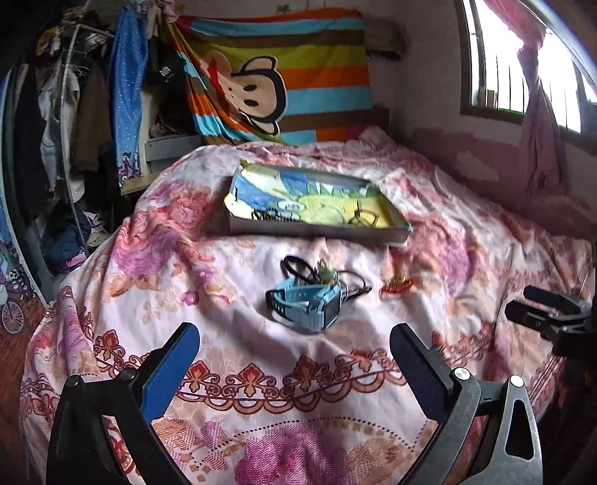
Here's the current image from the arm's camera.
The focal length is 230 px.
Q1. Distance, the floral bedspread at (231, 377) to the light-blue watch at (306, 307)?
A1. about 3.8 in

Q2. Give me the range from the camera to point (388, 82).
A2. about 59.1 in

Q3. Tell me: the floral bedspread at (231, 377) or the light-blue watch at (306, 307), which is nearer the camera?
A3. the floral bedspread

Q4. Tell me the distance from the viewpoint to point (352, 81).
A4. about 55.0 in

